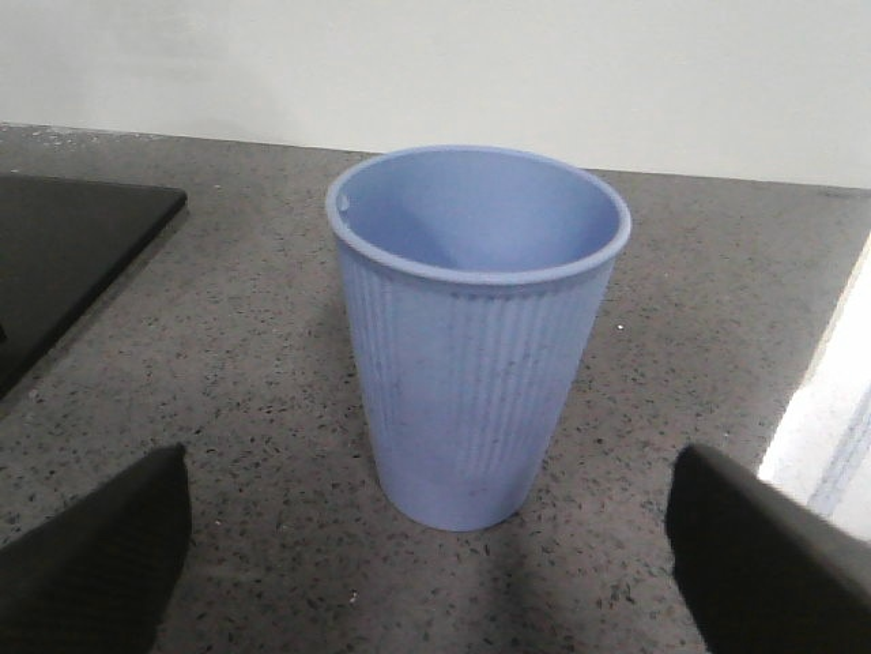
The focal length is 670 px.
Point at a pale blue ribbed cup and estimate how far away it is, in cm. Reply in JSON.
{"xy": [479, 251], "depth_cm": 21.7}
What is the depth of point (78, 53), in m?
0.46
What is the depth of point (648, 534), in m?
0.23
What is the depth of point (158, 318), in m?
0.31
